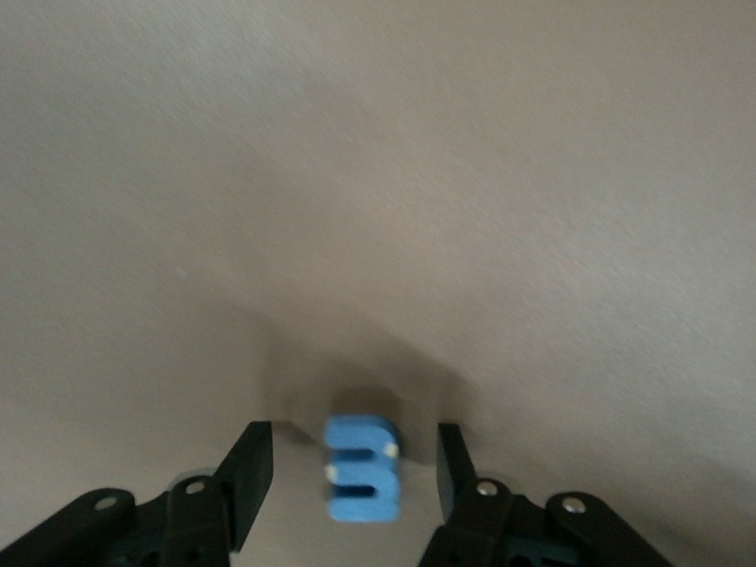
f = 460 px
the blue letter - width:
0.023 m
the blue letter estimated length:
0.033 m
